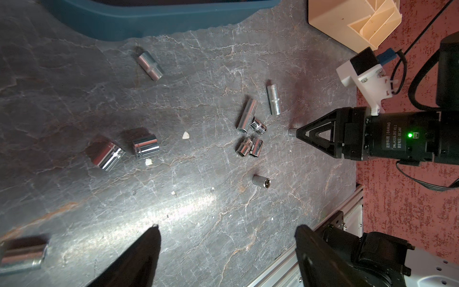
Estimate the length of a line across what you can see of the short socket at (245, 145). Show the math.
Physical size ≈ 2.8 cm
Edge pixels: (239, 154), (251, 139)
Apparent size = √((251 − 239)² + (154 − 139)²) = 19 px
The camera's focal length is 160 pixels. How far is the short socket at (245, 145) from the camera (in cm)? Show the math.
Depth = focal length × physical size ÷ apparent size = 160 × 2.8 ÷ 19 = 23.6 cm
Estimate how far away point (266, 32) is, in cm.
26.9
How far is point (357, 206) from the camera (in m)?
0.581
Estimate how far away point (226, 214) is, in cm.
23.3
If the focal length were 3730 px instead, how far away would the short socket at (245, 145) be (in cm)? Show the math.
Depth = focal length × physical size ÷ apparent size = 3730 × 2.8 ÷ 19 = 549.7 cm
